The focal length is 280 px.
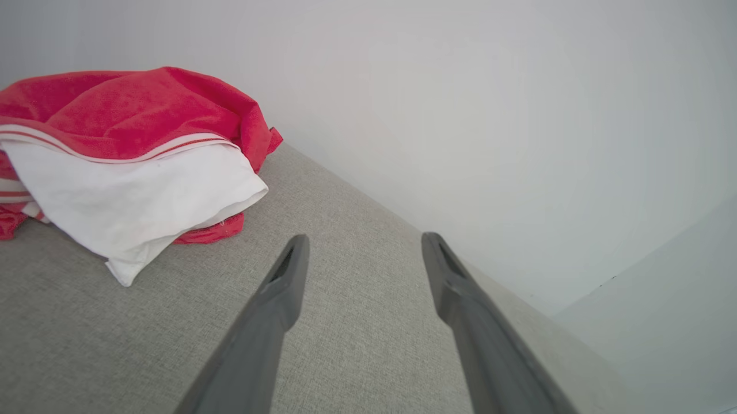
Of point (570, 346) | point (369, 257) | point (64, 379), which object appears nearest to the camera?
point (64, 379)

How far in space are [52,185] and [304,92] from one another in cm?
46.4

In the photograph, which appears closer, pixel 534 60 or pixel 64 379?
pixel 64 379

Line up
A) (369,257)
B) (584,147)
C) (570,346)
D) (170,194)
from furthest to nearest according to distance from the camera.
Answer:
1. (584,147)
2. (570,346)
3. (369,257)
4. (170,194)

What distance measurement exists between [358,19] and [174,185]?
0.437 metres

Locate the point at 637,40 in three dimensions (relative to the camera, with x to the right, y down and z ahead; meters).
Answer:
(0.462, -0.273, 0.457)

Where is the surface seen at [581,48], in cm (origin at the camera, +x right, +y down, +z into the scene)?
(37.1, -26.2, 47.4)

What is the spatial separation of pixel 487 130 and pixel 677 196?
466 millimetres

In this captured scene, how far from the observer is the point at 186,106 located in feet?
0.800

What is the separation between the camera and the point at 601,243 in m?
0.661

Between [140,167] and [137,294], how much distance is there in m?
0.086

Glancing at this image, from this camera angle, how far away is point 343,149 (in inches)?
23.92

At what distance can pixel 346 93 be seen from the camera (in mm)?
554

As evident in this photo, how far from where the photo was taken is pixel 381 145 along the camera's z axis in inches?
23.46

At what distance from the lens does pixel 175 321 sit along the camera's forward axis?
0.180 m

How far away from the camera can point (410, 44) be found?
500 mm

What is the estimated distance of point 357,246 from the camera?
330 millimetres

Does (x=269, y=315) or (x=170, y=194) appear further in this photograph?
(x=170, y=194)

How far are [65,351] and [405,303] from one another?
25.7 centimetres

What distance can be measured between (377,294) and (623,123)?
593 millimetres

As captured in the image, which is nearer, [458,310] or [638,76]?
[458,310]

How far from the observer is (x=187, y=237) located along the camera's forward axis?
0.721 ft

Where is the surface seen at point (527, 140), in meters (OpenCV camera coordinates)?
(0.318, -0.119, 0.561)
